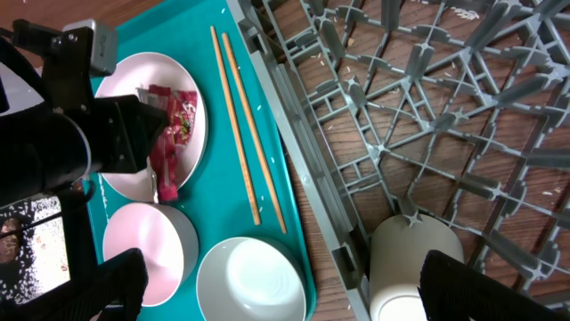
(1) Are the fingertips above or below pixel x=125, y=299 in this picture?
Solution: above
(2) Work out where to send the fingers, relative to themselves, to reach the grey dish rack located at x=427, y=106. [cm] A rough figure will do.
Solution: 13 right, 1 up and 18 forward
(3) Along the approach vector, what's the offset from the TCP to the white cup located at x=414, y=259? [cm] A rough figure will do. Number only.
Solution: 8
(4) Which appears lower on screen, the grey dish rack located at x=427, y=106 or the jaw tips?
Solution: the jaw tips
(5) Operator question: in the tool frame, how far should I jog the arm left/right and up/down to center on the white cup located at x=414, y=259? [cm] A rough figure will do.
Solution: 9 right and 7 down
